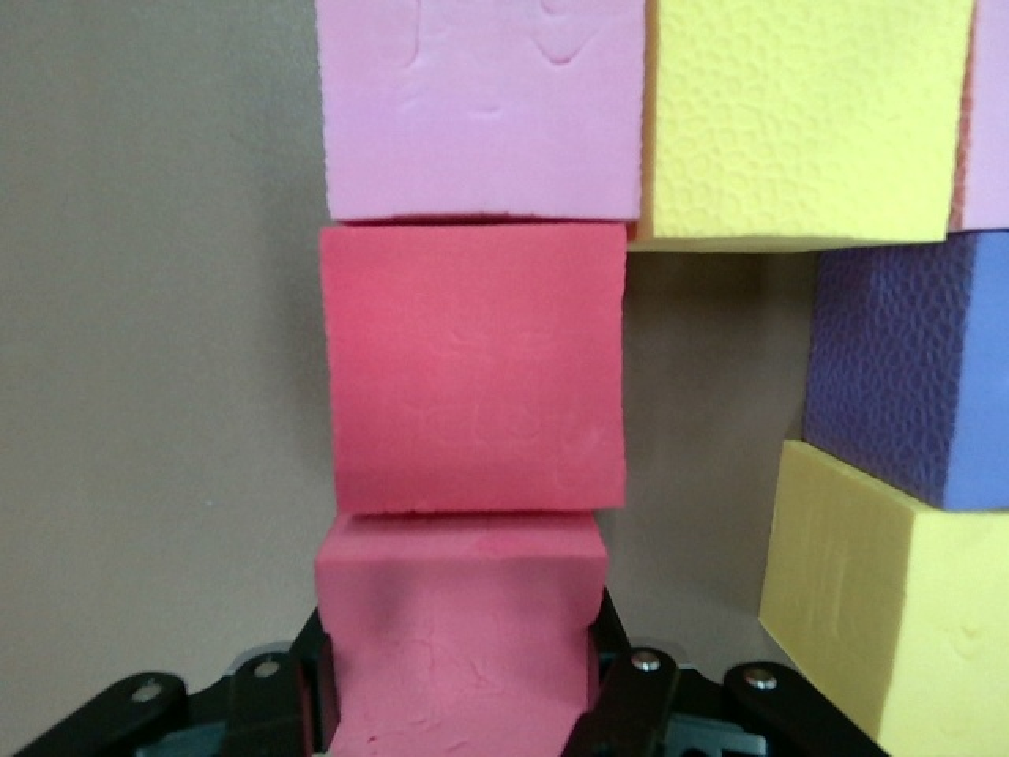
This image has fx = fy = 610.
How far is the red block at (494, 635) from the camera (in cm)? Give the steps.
Actual span ≈ 5.5 cm
Opposite edges: (331, 637), (589, 634)
Span in pixels = sqrt((589 - 331)^2 + (637 - 634)^2) = 258 px
Distance from the camera = focal length * actual span / span in pixels = 610 * 5.5 / 258 = 13.0 cm
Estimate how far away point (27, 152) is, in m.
0.170
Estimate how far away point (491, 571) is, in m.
0.126
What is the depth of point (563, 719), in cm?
13.4
